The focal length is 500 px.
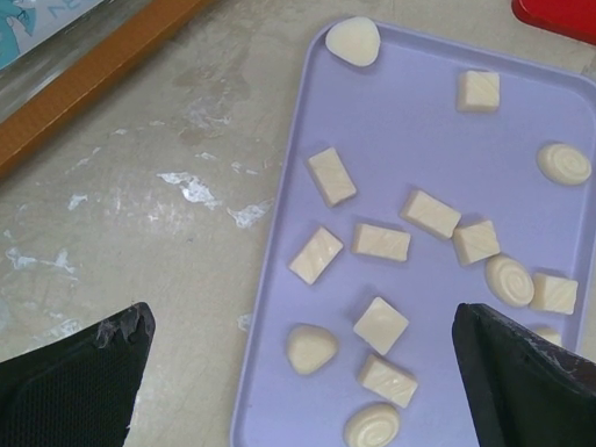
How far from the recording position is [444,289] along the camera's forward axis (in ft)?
1.078

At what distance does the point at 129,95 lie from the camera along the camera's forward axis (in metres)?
0.326

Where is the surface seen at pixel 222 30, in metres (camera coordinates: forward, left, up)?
(0.331, 0.048, 0.125)

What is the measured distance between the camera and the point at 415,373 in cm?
32.6

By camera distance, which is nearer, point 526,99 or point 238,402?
point 238,402

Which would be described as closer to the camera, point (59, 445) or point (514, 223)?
point (59, 445)

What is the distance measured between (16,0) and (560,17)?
347mm

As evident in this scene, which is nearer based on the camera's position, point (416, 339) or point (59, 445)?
point (59, 445)

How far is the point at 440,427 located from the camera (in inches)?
12.81

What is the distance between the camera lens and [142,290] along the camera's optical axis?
12.67 inches

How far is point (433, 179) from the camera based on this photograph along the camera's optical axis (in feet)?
1.087

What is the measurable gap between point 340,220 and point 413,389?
0.118 m

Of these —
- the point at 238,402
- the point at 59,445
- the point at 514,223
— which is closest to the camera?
the point at 59,445

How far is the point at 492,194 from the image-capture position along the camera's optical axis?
33.3 centimetres

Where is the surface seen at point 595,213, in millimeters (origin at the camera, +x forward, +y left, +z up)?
(329, -206, 7)

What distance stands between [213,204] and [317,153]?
75 mm

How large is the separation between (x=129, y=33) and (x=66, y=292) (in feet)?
0.530

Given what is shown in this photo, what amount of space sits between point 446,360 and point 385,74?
196 mm

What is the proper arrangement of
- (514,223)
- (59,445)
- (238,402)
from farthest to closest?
(514,223) → (238,402) → (59,445)

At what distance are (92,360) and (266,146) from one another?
0.235 meters

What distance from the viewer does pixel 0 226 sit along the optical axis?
31.9 centimetres

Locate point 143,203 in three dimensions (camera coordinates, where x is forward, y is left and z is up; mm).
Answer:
(324, 97, 12)

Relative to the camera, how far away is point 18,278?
318 millimetres
